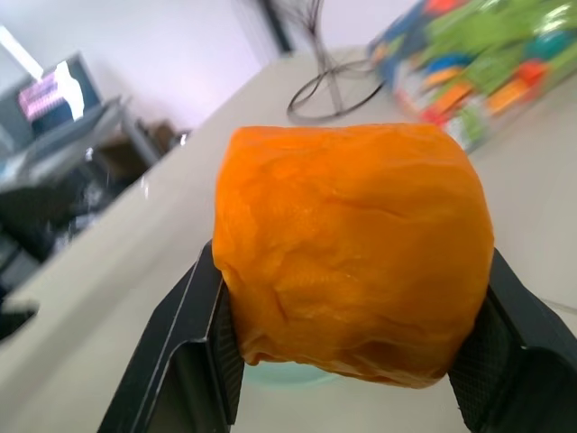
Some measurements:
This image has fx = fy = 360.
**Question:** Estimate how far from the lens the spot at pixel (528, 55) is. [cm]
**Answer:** 31.9cm

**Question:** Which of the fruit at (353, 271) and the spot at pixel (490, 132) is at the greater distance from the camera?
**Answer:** the spot at pixel (490, 132)

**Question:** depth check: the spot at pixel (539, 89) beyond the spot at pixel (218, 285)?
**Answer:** yes

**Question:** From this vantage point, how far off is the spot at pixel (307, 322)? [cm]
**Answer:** 6.3cm

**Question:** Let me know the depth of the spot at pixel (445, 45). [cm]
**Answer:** 34.9cm

